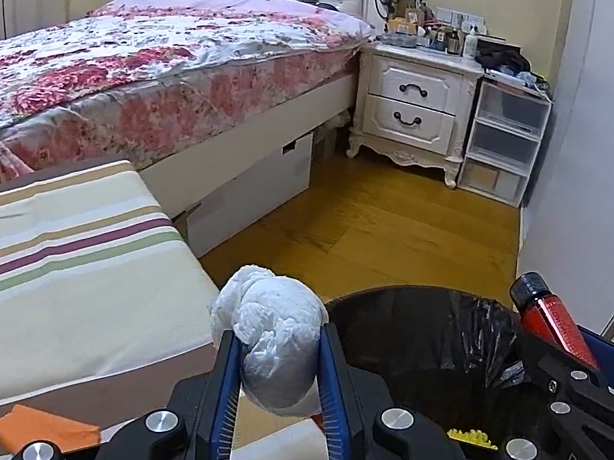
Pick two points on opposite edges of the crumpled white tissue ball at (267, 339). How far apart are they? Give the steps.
Physical span ≈ 4.2 cm
Opposite edges: (261, 408), (274, 273)
Span in pixels = √((274 - 261)² + (408 - 273)²) = 136 px
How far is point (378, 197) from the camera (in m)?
1.638
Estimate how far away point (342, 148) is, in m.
1.929
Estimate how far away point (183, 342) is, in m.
0.208
